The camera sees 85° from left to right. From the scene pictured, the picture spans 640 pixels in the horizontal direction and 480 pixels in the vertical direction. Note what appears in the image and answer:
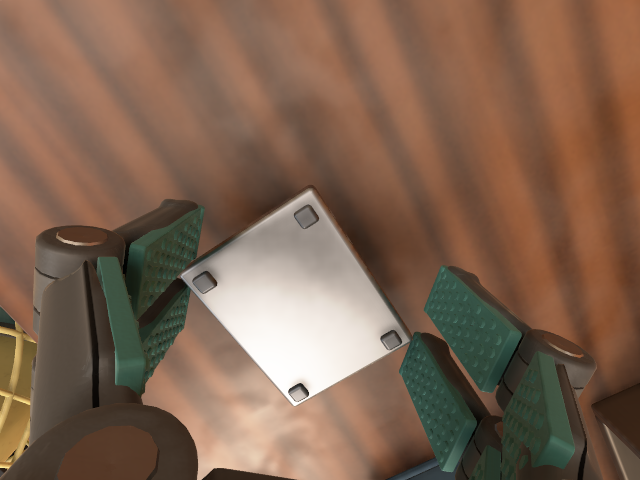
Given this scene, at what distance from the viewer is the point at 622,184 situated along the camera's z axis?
6.14 inches

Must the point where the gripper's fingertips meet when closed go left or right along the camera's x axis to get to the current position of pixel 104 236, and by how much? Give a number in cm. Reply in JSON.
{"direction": "left", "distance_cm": 4.4}

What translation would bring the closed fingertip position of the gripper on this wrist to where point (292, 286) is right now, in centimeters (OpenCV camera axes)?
(-0.7, -0.8, 0.1)

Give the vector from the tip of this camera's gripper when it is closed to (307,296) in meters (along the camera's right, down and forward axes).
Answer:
(-0.001, -0.004, 0.002)

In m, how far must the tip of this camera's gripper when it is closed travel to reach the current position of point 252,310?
0.022

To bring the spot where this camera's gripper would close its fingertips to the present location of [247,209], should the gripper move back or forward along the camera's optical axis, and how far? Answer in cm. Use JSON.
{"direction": "forward", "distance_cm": 2.5}

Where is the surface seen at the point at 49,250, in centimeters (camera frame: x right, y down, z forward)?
(-5.2, 0.2, 6.7)

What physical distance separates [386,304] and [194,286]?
0.232 feet

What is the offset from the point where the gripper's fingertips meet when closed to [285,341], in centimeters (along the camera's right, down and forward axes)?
(-1.0, 1.4, 0.8)

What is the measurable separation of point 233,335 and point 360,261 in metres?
0.056

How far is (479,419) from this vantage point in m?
0.105

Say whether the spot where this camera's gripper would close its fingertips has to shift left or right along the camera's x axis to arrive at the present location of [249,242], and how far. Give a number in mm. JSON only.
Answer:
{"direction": "left", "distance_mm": 21}

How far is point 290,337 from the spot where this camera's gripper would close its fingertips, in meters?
0.017

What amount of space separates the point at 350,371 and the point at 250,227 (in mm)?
71

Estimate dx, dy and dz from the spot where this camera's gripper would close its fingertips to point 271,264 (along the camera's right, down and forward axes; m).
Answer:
(-0.014, -0.016, -0.002)

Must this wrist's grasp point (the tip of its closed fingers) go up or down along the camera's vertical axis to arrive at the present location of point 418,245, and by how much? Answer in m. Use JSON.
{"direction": "up", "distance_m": 0.022}

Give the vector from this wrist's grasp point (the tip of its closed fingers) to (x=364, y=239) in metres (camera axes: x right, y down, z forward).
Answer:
(0.023, -0.025, 0.032)

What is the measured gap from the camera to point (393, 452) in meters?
0.198

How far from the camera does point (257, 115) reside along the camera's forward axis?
0.141 meters

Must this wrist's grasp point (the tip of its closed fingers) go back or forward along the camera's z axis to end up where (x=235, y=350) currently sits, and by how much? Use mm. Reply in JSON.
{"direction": "forward", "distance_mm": 47}
